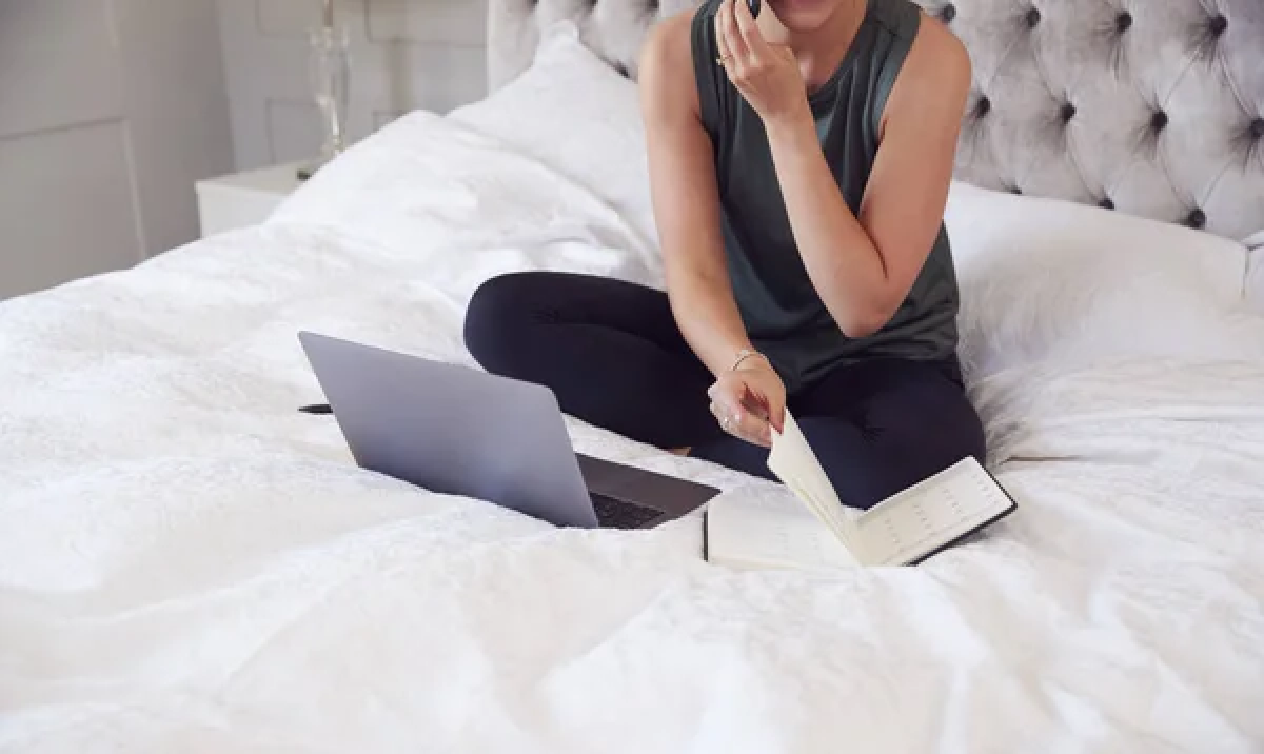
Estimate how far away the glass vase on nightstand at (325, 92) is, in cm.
238.3
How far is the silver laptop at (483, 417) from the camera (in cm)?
93.6
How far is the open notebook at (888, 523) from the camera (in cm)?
88.5
